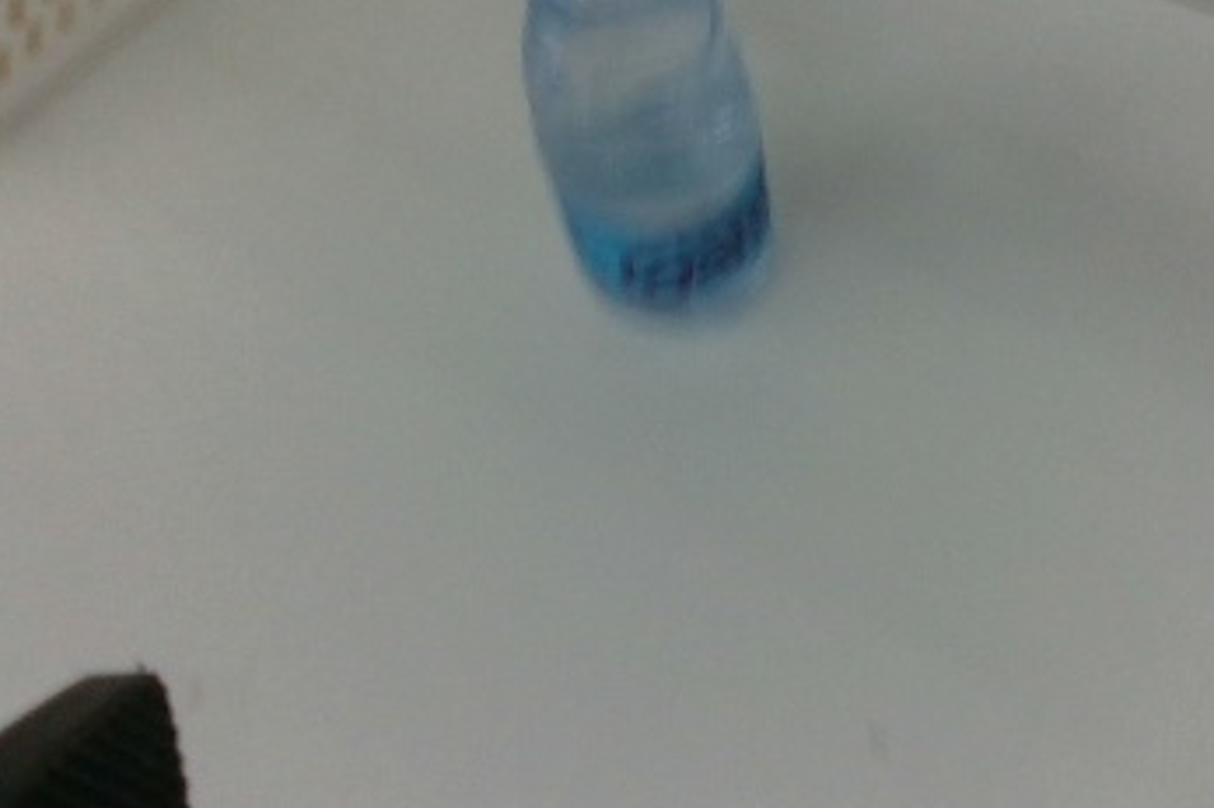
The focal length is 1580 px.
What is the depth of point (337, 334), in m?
0.500
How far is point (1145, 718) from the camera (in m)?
0.415
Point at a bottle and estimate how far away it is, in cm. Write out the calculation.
Pixel: (641, 99)
Edge pixels: (531, 96), (737, 55)
Size in pixels = sqrt((737 - 531)^2 + (96 - 55)^2) = 210 px
Actual size ≈ 5.8 cm
Distance from the camera = focal length * actual size / size in pixels = 1580 * 5.8 / 210 = 43.6 cm
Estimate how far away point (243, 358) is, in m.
0.498
